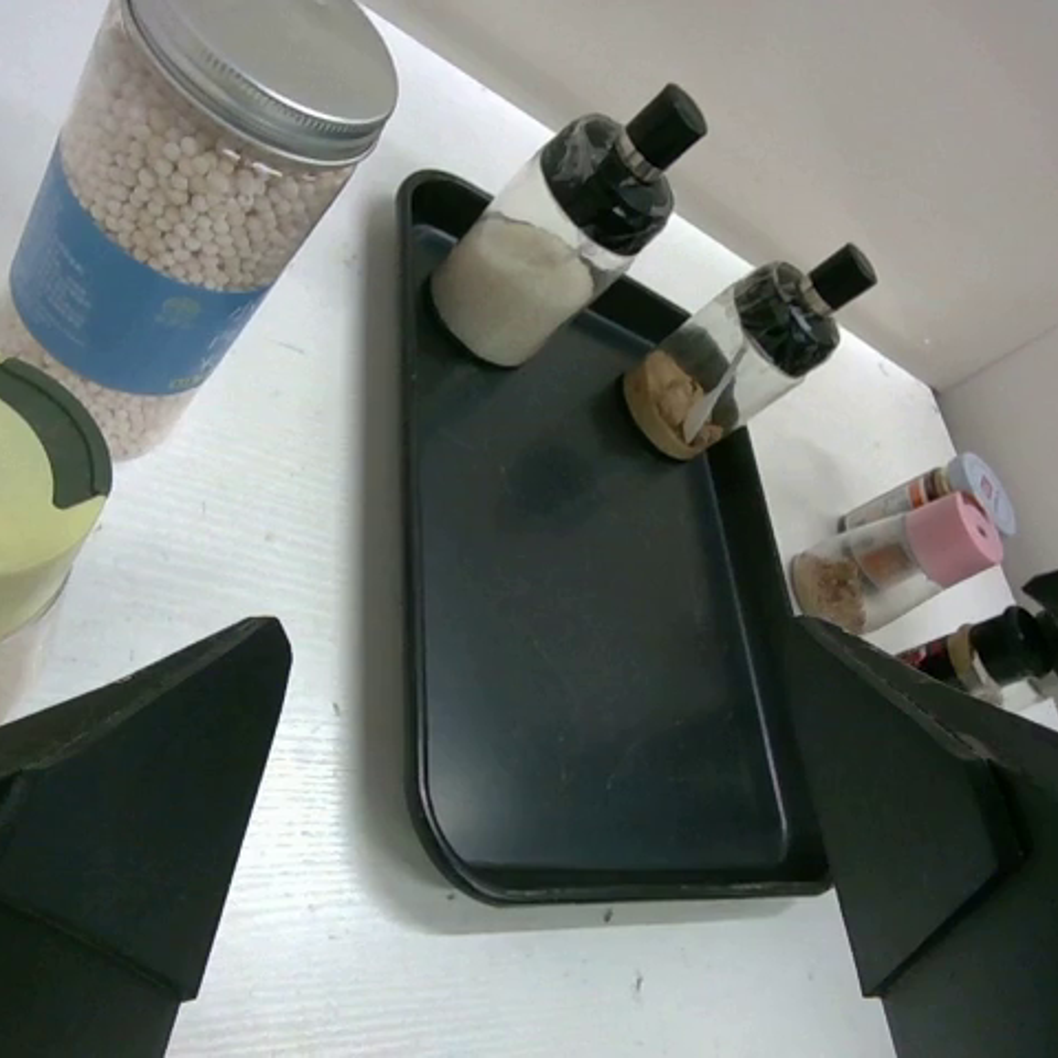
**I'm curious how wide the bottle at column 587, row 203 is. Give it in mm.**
61 millimeters

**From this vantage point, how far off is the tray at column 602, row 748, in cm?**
36.0 centimeters

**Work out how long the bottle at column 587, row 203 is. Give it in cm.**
14.3 centimeters

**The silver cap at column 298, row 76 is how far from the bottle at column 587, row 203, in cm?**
18.6 centimeters

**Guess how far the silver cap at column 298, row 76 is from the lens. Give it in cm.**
18.1 centimeters

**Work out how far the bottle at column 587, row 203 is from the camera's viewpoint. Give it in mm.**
350 millimeters

